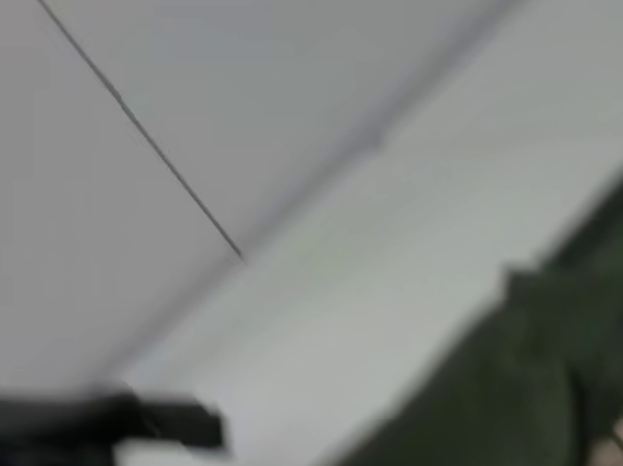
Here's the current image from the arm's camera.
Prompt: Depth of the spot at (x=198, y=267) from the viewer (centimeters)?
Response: ~102.0 cm.

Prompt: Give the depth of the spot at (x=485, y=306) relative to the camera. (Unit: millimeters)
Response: ~679 mm.

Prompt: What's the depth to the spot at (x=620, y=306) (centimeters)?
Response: ~56.4 cm.

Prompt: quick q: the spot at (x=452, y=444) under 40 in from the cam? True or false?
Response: True.

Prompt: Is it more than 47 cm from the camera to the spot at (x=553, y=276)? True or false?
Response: True.

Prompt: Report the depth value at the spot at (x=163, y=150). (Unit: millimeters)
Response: ~994 mm.

